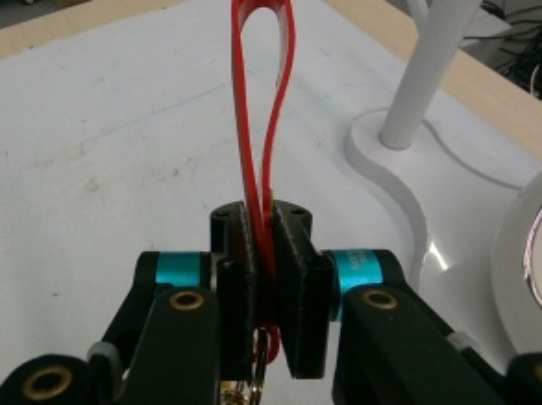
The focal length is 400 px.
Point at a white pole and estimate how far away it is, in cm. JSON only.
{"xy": [406, 124], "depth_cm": 23.9}
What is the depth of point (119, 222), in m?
0.247
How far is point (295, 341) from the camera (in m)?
0.080
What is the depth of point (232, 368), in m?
0.077
